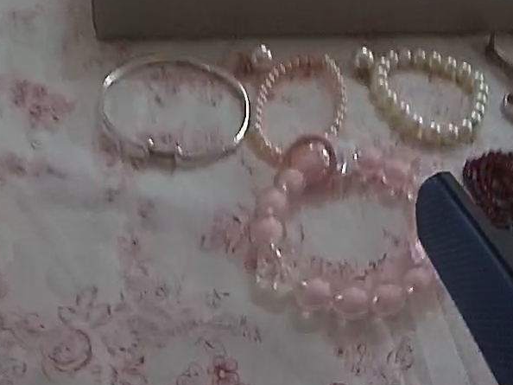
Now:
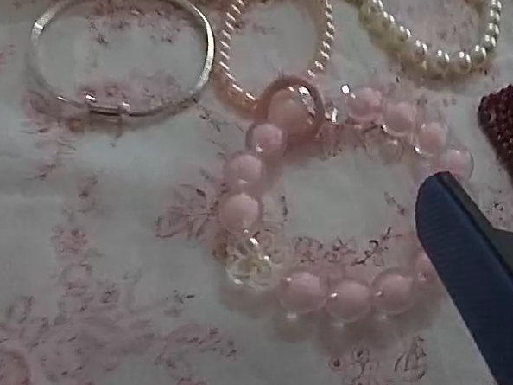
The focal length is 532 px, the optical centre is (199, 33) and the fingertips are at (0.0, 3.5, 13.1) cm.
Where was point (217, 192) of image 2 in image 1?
[249, 219]
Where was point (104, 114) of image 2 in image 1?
[161, 156]
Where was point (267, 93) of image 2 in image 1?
[291, 147]
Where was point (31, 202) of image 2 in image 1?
[99, 218]
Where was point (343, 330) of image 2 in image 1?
[346, 326]
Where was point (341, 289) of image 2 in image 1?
[345, 293]
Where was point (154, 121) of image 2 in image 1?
[200, 164]
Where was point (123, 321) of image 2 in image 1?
[172, 310]
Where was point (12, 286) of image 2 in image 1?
[81, 279]
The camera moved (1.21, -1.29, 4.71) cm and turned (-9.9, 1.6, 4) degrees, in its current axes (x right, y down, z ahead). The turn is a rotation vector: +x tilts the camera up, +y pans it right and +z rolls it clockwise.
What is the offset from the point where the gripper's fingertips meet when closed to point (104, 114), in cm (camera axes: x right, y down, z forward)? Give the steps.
In image 1: (161, 156)
Lens distortion: small
Without the rotation = (161, 156) rotated by (9.9, -1.6, -4) degrees = (152, 65)
Parallax in y = 65 - 114 = -49 px
Pixels from centre = 65 - 33 = 32 px
Depth = (focal length * move down - pixels from centre * move ahead) / parallax = (532 * (-1.29) - 32 * 4.71) / (-49) = (-686.28 - 150.72) / (-49) = -837 / (-49) = 17.1 cm
Right of the camera = (x - centre x) * depth / focal length = (104 - 199) * 17.1 / 532 = -3.1 cm
Down from the camera = (y - centre y) * depth / focal length = (114 - 33) * 17.1 / 532 = 2.6 cm
From the fingertips = (right, down, depth) - fingertips = (-3.1, 2.6, 17.1) - (0.0, 3.5, 13.1) = (-3.1, -0.9, 4.0) cm
Between the fingers? no
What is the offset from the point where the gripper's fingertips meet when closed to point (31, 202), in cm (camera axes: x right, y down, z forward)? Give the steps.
In image 1: (99, 218)
Lens distortion: large, but it mostly cancels out here
Without the rotation = (99, 218) rotated by (9.9, -1.6, -4) degrees = (98, 127)
Parallax in y = 127 - 202 = -75 px
Pixels from centre = 127 - 33 = 94 px
Depth = (focal length * move down - pixels from centre * move ahead) / parallax = (532 * (-1.29) - 94 * 4.71) / (-75) = (-686.28 - 442.74) / (-75) = -1129.02 / (-75) = 15.1 cm
Right of the camera ~ -5.1 cm
Down from the camera ~ 5.2 cm
From the fingertips = (right, down, depth) - fingertips = (-5.1, 5.2, 15.1) - (0.0, 3.5, 13.1) = (-5.1, 1.7, 2.0) cm
Between the fingers? no
